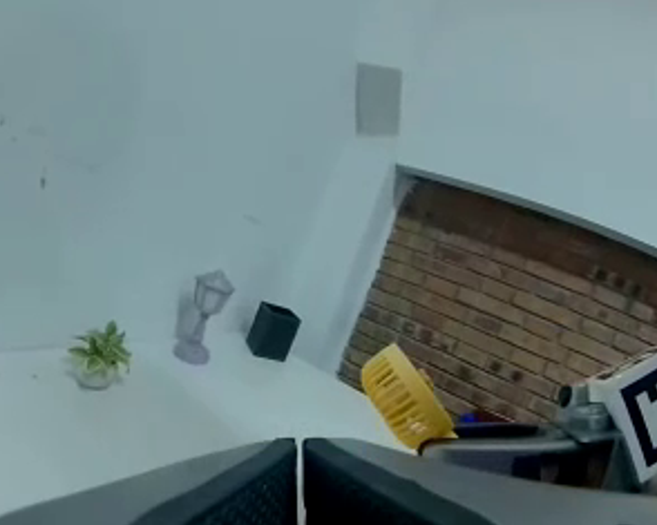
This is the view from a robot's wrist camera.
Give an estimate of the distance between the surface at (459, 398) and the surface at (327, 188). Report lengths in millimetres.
812 millimetres

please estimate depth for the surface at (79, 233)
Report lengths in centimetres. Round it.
42 centimetres

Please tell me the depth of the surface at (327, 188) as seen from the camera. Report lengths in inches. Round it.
41 inches

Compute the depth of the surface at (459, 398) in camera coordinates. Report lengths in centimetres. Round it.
105 centimetres

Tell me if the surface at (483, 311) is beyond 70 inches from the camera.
No

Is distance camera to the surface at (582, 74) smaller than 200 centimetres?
Yes

